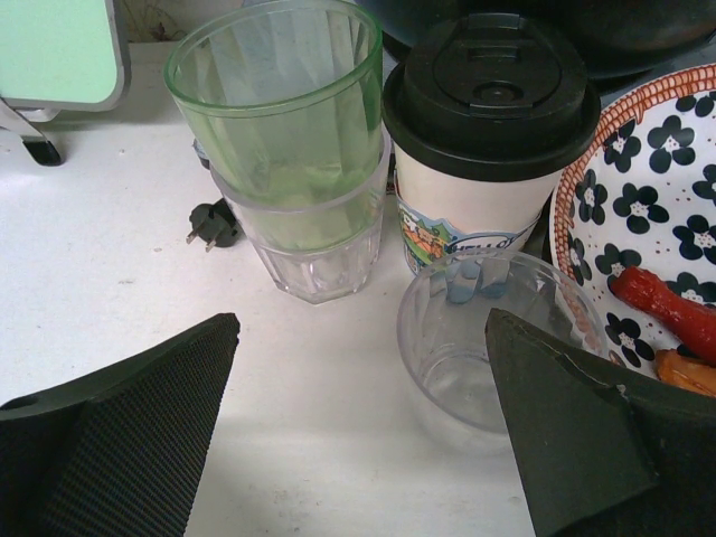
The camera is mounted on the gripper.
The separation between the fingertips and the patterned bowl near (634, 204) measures 0.175 m.
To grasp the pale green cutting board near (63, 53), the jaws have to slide left.
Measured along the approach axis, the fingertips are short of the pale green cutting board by 0.212 m.
